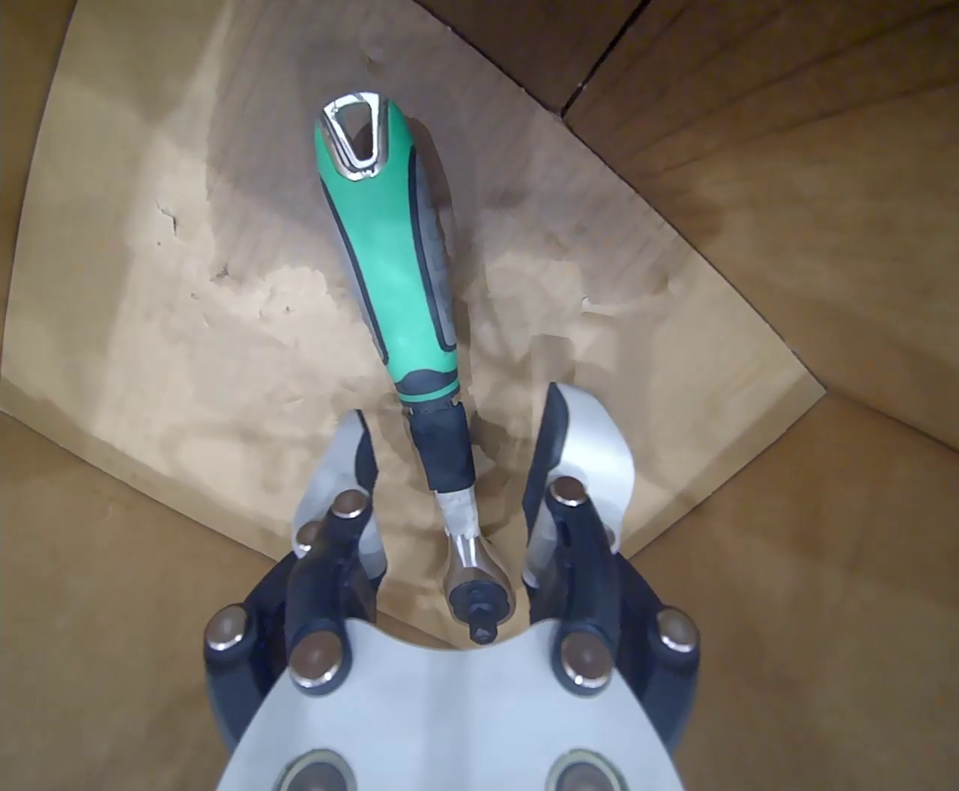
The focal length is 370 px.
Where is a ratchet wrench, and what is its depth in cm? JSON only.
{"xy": [389, 256], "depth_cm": 10.0}
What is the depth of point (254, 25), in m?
0.095
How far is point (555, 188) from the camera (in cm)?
11.2
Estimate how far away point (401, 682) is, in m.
0.057
